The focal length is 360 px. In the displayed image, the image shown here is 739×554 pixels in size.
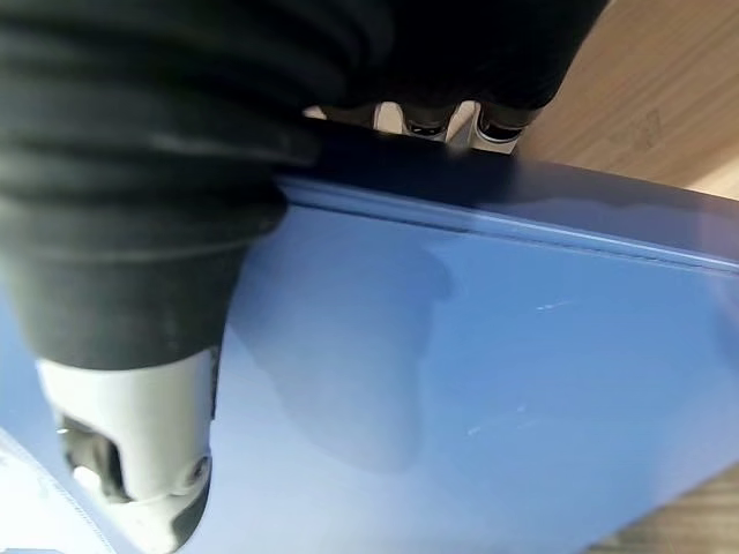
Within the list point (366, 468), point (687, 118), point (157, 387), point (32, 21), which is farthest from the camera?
point (687, 118)

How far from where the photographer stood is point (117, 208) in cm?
4.8

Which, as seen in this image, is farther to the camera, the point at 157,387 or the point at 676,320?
the point at 676,320

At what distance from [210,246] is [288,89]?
2.7cm

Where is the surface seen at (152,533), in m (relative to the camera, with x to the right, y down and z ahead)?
(-0.049, 0.059, 0.090)

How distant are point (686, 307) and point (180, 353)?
138 mm

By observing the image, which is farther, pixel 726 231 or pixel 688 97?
pixel 688 97

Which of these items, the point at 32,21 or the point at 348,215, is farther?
the point at 348,215

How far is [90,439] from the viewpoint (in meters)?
0.067

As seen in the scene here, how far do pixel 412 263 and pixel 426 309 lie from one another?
0.018m

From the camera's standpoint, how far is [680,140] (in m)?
0.329

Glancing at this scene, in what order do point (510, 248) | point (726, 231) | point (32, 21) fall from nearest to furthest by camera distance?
point (32, 21) → point (510, 248) → point (726, 231)

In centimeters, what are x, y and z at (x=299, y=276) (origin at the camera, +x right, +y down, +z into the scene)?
(-1.3, -0.5, 9.1)

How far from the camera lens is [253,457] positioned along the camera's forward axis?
0.447 ft

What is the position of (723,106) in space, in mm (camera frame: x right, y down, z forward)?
(322, -163, 305)

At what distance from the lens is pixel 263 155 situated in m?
0.060

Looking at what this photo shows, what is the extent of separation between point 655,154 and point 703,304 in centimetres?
33.0

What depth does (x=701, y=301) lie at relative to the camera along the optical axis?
108 millimetres

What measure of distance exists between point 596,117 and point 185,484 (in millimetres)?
514

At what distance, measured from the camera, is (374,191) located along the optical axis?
7.5cm

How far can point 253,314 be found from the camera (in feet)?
0.316

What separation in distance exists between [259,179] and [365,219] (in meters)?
0.024

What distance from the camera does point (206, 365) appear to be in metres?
0.071
